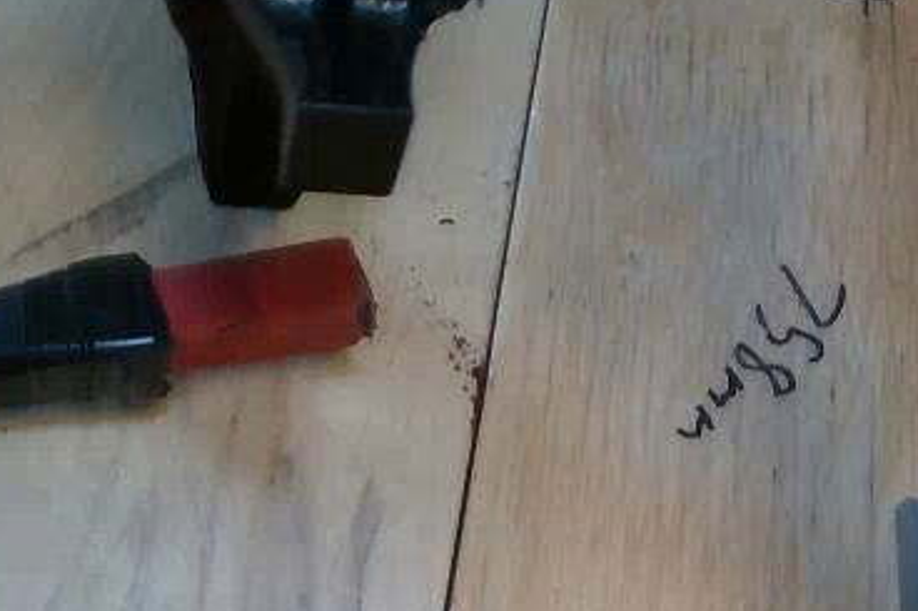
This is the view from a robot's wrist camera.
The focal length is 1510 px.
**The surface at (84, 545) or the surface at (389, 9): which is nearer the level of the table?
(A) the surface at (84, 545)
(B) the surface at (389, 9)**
A

